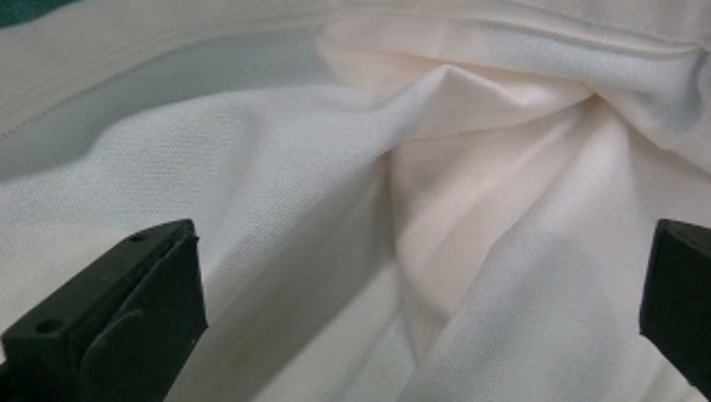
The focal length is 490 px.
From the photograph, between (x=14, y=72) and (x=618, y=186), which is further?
(x=618, y=186)

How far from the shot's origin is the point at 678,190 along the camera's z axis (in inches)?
6.96

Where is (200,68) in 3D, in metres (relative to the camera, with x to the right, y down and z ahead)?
(-0.045, -0.039, 0.144)

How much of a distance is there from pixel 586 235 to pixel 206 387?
0.12 m

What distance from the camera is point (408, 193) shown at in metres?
0.17

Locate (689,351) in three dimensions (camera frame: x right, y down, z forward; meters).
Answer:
(0.055, 0.025, 0.076)

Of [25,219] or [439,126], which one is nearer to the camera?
[25,219]

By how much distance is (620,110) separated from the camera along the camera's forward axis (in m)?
0.18

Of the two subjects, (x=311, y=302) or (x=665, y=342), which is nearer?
(x=665, y=342)

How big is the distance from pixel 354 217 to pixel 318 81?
0.05 metres

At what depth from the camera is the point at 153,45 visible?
13.0 cm

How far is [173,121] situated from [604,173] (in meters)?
0.14

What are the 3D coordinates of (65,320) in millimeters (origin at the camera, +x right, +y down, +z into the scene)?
(-35, 14, 59)

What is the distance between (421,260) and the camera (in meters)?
0.16

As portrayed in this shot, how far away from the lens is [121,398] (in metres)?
0.07

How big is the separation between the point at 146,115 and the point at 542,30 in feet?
0.41

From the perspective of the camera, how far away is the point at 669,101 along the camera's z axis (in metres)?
0.17

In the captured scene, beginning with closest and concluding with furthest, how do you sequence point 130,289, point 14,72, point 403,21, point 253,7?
point 130,289
point 14,72
point 253,7
point 403,21

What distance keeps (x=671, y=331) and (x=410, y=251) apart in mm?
91

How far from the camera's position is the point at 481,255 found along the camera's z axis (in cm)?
15.8

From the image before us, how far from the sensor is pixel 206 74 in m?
0.15

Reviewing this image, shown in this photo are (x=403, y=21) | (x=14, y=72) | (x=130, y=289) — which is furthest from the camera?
(x=403, y=21)

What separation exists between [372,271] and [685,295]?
10.0cm
